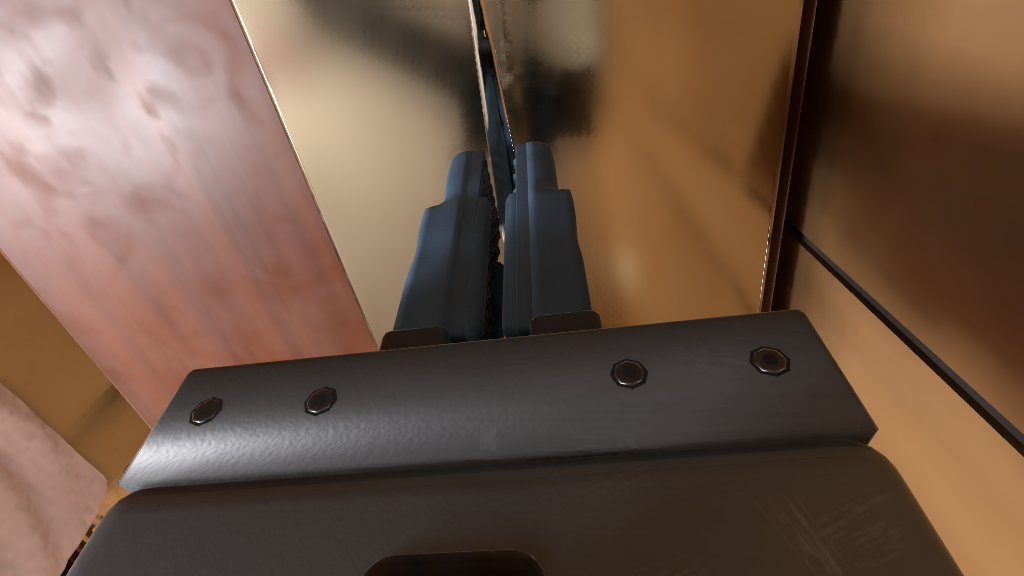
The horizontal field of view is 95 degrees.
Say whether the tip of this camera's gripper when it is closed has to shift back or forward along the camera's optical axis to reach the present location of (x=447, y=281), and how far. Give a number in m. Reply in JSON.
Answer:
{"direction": "back", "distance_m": 0.054}

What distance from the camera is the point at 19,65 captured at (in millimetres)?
192

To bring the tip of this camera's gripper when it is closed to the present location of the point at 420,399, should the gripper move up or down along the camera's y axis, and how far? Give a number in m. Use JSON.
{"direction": "down", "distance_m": 0.048}

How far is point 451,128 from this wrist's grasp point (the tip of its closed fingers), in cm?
5.4

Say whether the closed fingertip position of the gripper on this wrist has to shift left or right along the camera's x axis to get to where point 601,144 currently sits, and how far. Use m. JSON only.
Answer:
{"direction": "right", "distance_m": 0.038}

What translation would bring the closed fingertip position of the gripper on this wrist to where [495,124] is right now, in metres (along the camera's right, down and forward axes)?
(-0.003, -0.015, -0.013)

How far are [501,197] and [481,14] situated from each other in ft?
0.172

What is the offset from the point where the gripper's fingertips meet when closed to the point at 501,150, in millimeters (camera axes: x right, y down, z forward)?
(-2, -9, -8)

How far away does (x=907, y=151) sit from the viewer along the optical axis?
15.5cm

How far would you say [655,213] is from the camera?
0.204 m

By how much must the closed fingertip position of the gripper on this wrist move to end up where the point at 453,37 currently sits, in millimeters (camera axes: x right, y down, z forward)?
(-20, -59, 20)

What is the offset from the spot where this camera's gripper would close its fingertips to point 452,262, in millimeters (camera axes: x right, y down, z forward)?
(-11, 27, -49)

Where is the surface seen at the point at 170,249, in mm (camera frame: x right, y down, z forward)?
(-173, -19, 237)

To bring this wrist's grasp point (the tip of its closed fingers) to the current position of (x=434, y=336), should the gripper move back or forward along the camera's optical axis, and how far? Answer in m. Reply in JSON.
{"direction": "back", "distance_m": 0.066}

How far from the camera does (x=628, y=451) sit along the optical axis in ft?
0.180

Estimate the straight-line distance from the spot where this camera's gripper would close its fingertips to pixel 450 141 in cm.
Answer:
5.4

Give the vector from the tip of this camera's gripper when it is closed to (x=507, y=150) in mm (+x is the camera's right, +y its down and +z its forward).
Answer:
(0, -9, -8)

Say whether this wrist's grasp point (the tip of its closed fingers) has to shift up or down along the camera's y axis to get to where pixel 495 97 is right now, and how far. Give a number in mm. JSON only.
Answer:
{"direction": "up", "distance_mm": 21}
